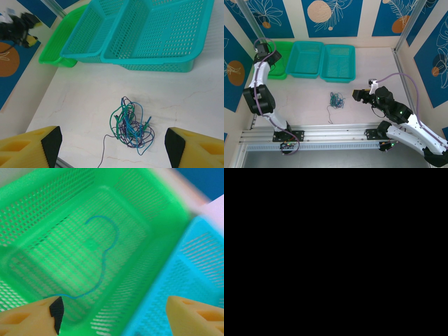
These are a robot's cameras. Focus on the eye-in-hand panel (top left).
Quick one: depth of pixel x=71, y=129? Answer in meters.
0.491 meters

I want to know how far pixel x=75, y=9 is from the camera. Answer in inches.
30.7 inches

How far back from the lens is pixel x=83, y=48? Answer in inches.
25.6 inches

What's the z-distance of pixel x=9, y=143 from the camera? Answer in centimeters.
6.9 centimeters

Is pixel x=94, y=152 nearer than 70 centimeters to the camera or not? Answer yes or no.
Yes

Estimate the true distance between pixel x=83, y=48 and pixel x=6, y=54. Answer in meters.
0.369 meters

